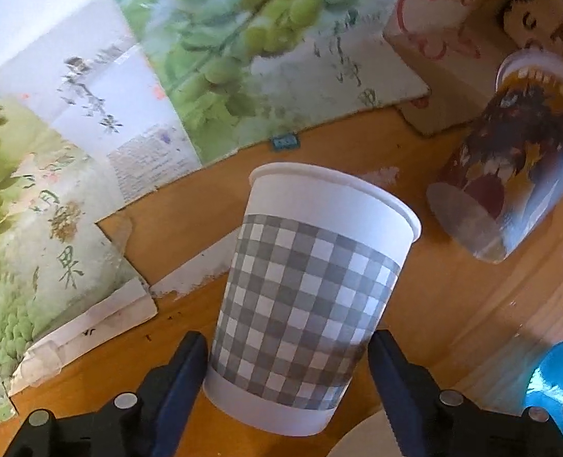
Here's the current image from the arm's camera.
1. At which pixel can you see the wooden table, and how far away, in mm?
516,313, 159 mm
2. Give the pixel coordinates of a grey-checked paper cup.
305,303
3. Where in the image do you see the dark printed cup, and how far from the camera (in mm)?
522,163, 114 mm
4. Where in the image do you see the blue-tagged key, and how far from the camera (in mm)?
I can't find the blue-tagged key in this picture.
